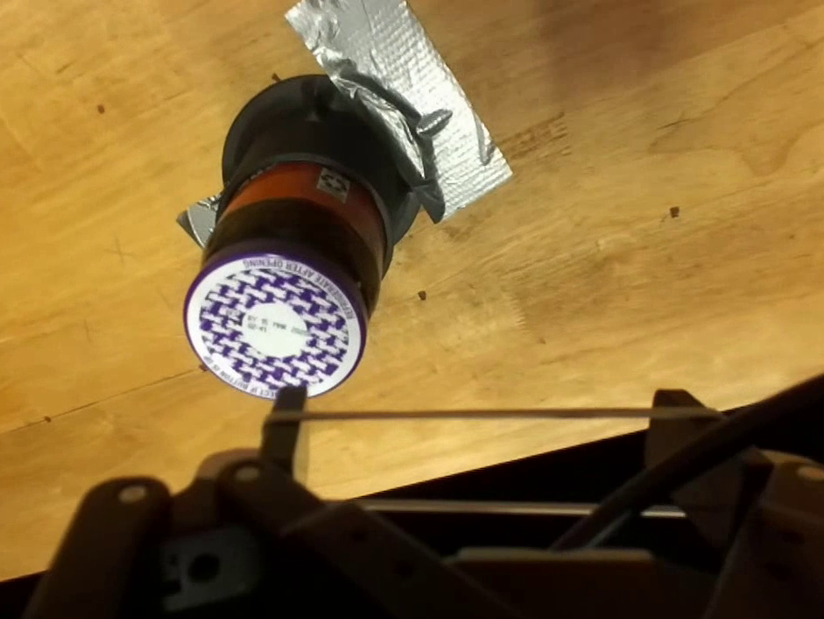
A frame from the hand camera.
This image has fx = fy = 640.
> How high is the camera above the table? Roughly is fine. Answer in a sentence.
The lens's height over the table is 315 millimetres.
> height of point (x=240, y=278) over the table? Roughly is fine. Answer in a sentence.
Relative to the table, the height of point (x=240, y=278) is 135 millimetres.
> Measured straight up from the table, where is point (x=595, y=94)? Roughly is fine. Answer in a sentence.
Point (x=595, y=94) is 0 millimetres above the table.
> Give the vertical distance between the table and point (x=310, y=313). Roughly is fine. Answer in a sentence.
Relative to the table, the height of point (x=310, y=313) is 136 millimetres.
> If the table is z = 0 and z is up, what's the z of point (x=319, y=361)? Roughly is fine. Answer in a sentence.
Point (x=319, y=361) is 136 millimetres above the table.
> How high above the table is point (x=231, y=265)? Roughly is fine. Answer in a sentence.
Point (x=231, y=265) is 135 millimetres above the table.
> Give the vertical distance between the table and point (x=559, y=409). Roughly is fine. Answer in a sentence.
Measured up from the table, point (x=559, y=409) is at 0 millimetres.
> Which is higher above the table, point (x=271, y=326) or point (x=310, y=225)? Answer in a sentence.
Of point (x=271, y=326) and point (x=310, y=225), point (x=271, y=326) is higher.
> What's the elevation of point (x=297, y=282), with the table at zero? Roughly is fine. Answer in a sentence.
Relative to the table, the height of point (x=297, y=282) is 136 millimetres.
